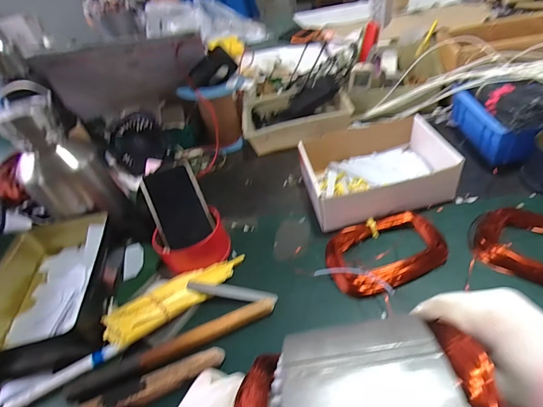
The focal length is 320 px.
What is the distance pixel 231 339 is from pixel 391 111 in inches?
23.91

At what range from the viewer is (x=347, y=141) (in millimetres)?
641

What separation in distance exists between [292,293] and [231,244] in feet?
0.46

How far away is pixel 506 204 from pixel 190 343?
0.53m

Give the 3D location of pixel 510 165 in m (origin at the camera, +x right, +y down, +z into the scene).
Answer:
(0.440, -0.070, 0.545)

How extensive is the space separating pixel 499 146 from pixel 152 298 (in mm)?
623

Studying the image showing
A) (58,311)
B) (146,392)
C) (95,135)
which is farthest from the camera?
(95,135)

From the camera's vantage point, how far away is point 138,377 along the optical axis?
1.304ft

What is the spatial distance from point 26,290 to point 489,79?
890 millimetres

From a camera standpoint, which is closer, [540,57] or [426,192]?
[426,192]

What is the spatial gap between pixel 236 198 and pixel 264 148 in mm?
149

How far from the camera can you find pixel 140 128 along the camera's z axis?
0.71 m

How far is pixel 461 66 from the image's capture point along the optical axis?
2.118ft

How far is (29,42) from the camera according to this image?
2059mm

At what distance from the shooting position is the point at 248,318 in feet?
1.44

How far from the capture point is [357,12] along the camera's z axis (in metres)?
1.41

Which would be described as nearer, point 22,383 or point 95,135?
point 22,383

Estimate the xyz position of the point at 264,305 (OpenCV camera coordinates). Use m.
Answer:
(-0.008, 0.141, 0.446)

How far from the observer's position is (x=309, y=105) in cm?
75.0

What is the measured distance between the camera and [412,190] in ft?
1.71

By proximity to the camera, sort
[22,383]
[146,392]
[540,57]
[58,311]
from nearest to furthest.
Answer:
[146,392], [22,383], [58,311], [540,57]

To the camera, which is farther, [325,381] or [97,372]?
[97,372]

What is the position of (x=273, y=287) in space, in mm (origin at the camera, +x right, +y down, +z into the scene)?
(4, 126, 483)
